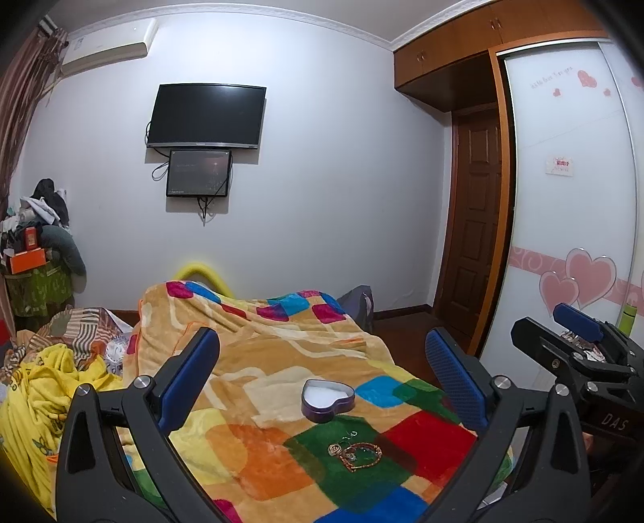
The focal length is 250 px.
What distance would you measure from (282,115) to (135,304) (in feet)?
5.362

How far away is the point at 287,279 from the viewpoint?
5.610ft

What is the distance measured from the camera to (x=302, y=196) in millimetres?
1625

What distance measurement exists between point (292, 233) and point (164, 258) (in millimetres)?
885

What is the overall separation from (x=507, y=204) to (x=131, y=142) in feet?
7.179

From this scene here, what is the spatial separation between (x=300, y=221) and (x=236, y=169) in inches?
21.76

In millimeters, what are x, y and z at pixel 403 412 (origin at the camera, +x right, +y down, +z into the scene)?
(150, 281, 375)

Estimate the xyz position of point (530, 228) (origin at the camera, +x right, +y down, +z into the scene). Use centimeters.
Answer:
(101.0, -15.0, 87.6)

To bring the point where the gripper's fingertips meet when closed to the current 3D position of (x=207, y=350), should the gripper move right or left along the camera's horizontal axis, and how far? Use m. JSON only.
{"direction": "left", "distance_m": 0.051}

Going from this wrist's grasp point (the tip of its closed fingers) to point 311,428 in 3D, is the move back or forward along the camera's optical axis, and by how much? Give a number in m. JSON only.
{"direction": "forward", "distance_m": 0.213}

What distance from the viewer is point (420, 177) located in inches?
77.34

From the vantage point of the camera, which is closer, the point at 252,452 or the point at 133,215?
the point at 252,452

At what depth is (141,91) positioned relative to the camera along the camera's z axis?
101.4 cm

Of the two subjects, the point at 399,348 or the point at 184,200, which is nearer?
the point at 184,200

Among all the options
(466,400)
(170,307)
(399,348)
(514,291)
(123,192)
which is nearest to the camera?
(466,400)

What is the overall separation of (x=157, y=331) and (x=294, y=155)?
1338 millimetres

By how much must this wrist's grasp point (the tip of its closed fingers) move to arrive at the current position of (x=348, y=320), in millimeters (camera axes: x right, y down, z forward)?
(102, 202, 799)

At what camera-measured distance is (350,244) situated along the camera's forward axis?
72.38 inches

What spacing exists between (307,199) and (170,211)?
0.910m

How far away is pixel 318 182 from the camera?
1641 mm

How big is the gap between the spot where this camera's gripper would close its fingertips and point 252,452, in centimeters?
26.9

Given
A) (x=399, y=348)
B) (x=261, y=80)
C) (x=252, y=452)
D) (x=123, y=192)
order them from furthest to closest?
(x=399, y=348), (x=261, y=80), (x=123, y=192), (x=252, y=452)

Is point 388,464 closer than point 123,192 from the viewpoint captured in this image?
Yes

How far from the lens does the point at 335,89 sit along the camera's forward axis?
151.6 cm

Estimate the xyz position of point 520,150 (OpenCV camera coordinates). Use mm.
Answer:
(1009, -553, 863)

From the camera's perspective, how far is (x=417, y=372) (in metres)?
1.388

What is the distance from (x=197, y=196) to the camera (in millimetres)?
1315
